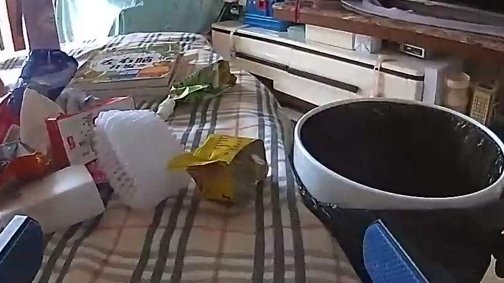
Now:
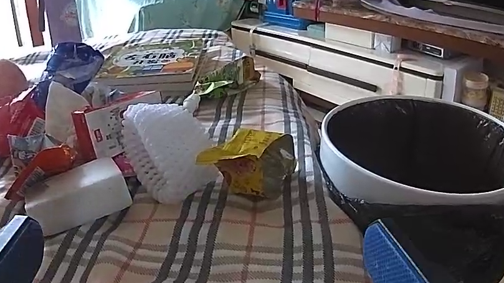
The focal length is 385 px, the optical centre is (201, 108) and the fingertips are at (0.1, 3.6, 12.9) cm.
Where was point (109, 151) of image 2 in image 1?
[82, 158]
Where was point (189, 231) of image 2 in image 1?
[160, 237]
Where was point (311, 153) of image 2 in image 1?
[284, 157]
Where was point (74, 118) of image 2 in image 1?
[48, 125]
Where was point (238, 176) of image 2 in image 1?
[210, 182]
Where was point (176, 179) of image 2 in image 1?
[147, 186]
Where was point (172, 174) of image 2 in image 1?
[143, 181]
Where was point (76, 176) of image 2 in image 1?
[49, 183]
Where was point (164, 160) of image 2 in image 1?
[135, 167]
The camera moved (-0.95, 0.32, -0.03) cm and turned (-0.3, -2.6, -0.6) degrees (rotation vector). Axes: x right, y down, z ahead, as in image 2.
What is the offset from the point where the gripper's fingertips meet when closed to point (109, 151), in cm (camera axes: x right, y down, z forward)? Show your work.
Match in image 1: (82, 158)
Lens distortion: small
Corrected for the turn = (82, 158) rotated by (0.3, 2.6, 0.6) degrees = (100, 154)
Disparity in x = 100 − 109 = -9 px, too small to triangulate
Estimated depth ≈ 33.8 cm
Right of the camera ≈ -8.3 cm
Down from the camera ≈ 3.8 cm
Offset = (right, down, depth) − fingertips = (-8.3, 3.8, 33.8) − (0.1, 3.6, 12.9) = (-8.4, 0.2, 20.9) cm
Between the fingers? no
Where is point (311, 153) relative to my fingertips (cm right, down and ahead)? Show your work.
Match in image 1: (284, 157)
Lens distortion: small
Corrected for the turn = (284, 157) rotated by (0.3, 2.6, 0.6) degrees = (302, 156)
Disparity in x = 302 − 311 = -9 px, too small to triangulate
Estimated depth ≈ 32.5 cm
Right of the camera ≈ 9.6 cm
Down from the camera ≈ 3.9 cm
Offset = (right, down, depth) − fingertips = (9.6, 3.9, 32.5) − (0.1, 3.6, 12.9) = (9.5, 0.3, 19.6) cm
Between the fingers? no
